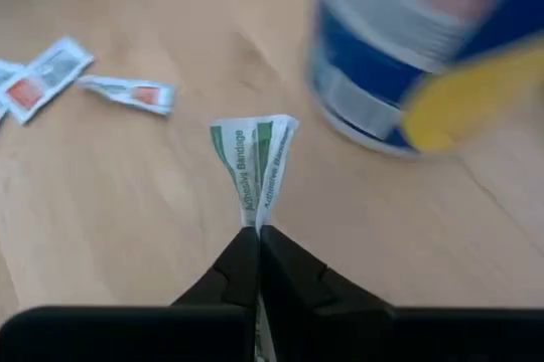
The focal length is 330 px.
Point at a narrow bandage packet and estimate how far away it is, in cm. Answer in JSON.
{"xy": [35, 84], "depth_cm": 21.5}
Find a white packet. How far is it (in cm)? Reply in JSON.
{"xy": [147, 95], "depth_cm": 19.8}
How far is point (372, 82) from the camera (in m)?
0.133
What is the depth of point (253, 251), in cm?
8.3
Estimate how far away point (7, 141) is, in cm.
20.4
